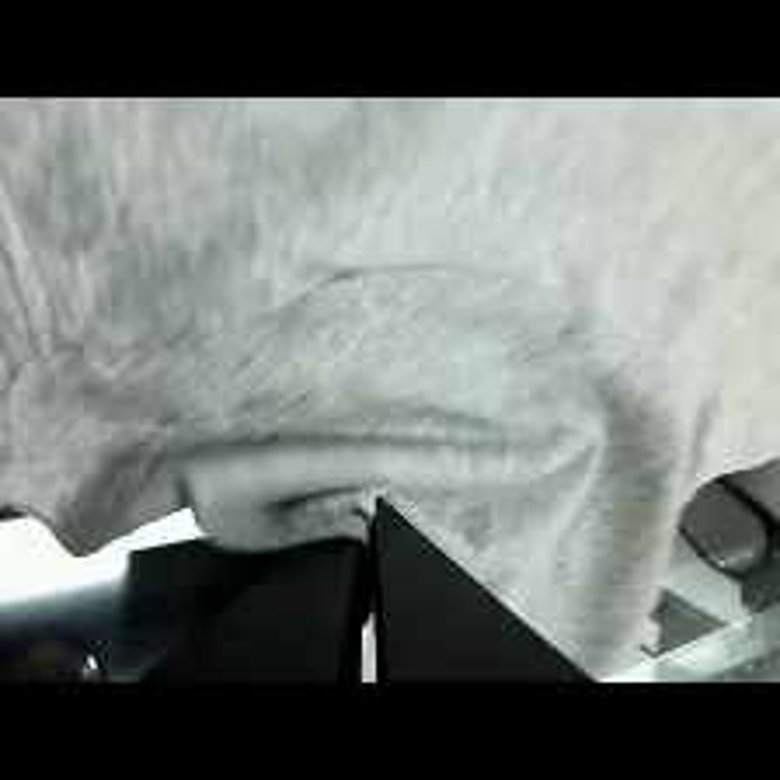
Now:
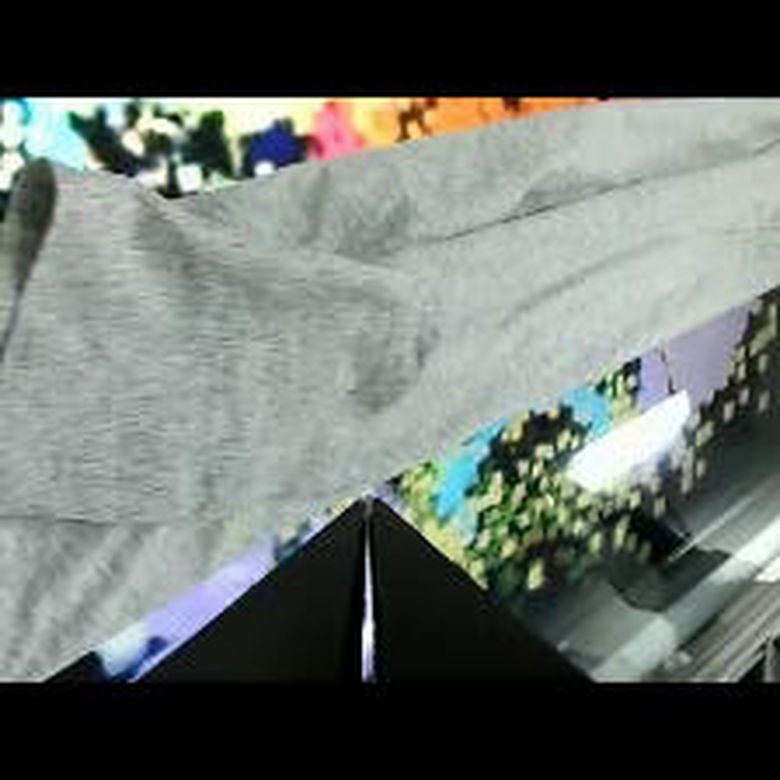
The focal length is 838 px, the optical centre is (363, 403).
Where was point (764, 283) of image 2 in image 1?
out of view
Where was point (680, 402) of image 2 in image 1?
out of view
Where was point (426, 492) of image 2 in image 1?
out of view
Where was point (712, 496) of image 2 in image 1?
out of view
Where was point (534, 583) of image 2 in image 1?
out of view
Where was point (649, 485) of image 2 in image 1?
out of view
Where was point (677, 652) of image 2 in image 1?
out of view
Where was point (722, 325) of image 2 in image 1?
out of view
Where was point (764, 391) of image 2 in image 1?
out of view
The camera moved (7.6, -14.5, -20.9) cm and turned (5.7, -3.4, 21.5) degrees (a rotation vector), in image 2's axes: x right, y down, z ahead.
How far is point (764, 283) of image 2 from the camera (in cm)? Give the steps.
Same point in image 1: out of view, so can't triangulate
Depth by eye ≈ 58.5 cm
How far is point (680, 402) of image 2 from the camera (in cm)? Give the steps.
Same point in image 1: out of view, so can't triangulate
Depth by eye ≈ 56.0 cm
